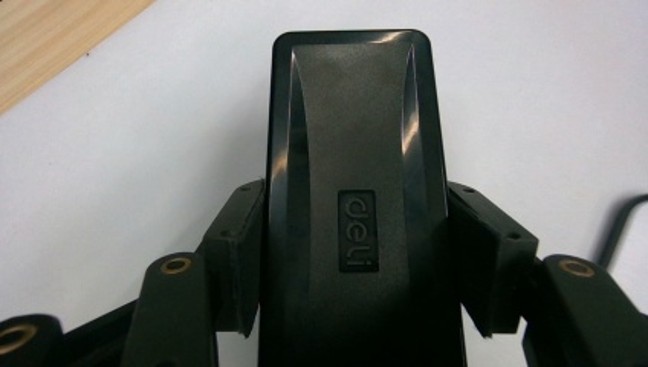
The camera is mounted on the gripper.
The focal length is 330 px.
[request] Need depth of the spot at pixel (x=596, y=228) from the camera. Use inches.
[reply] 5.7 inches
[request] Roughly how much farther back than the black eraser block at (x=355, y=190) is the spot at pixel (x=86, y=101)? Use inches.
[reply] 3.2 inches
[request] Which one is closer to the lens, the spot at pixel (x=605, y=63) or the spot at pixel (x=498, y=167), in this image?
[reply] the spot at pixel (x=498, y=167)
